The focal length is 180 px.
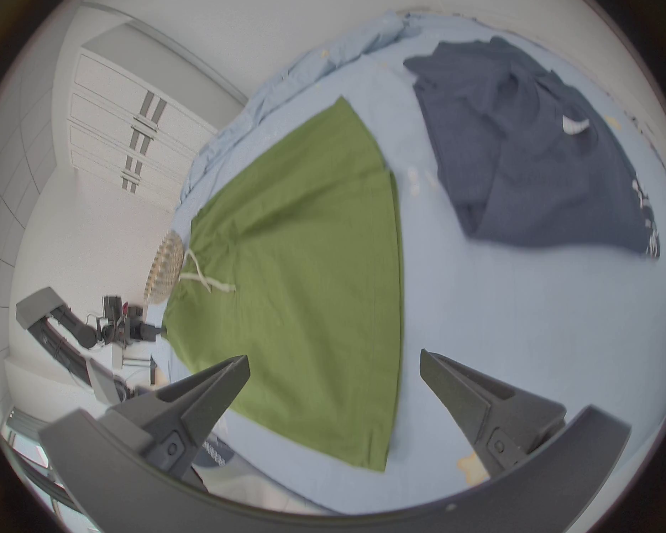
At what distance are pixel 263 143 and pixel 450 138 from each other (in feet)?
1.51

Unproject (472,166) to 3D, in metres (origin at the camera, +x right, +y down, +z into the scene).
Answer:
(0.122, -0.087, 0.125)

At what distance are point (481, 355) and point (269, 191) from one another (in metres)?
0.29

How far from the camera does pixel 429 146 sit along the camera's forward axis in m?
0.17

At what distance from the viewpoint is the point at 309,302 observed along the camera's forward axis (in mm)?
181

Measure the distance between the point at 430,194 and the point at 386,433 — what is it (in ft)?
0.66

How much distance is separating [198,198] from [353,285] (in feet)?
2.81

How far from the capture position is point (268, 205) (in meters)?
0.23

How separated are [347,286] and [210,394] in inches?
5.13

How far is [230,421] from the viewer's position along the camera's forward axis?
0.668 feet

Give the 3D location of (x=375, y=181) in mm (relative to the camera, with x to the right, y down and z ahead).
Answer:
(43, -87, 175)

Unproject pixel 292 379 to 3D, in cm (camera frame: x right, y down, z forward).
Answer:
(-4.0, 11.1, 16.1)

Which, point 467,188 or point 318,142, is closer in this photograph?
point 467,188

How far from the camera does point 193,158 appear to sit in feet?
3.92

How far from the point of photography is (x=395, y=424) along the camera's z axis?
0.363 ft

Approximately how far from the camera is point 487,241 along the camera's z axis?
11.5cm

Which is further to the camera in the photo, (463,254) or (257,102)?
(257,102)

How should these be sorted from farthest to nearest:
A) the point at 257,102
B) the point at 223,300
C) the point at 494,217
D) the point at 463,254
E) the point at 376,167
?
the point at 257,102, the point at 223,300, the point at 376,167, the point at 463,254, the point at 494,217

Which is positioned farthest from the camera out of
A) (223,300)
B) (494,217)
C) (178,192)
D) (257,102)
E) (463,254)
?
(178,192)

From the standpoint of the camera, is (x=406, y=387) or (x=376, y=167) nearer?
(x=406, y=387)

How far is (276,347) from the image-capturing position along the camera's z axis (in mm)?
184

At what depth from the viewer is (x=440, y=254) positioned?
0.13 m

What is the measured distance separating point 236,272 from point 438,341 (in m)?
0.28
